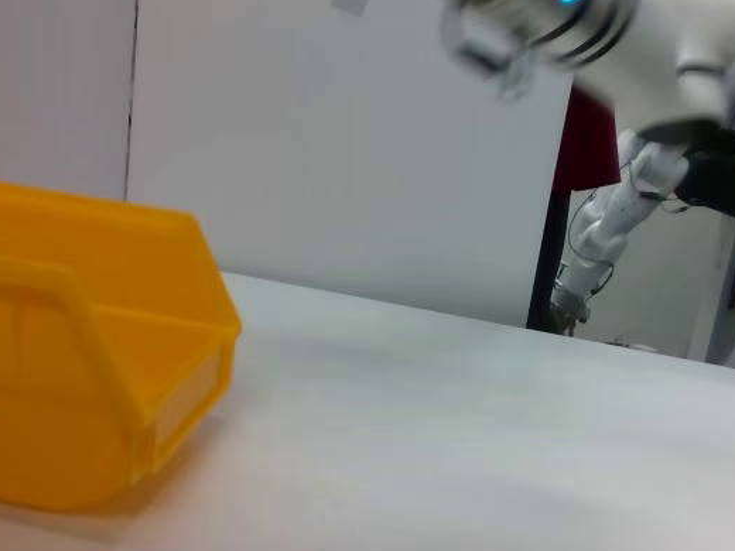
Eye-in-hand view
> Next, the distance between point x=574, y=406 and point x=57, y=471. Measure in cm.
Around 35.9 cm
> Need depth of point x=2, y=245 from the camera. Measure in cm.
Around 49.1 cm
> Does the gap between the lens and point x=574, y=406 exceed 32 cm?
Yes
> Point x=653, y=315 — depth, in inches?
Around 95.6 in
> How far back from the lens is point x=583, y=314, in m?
Around 1.987 m
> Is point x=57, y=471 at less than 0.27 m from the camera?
No
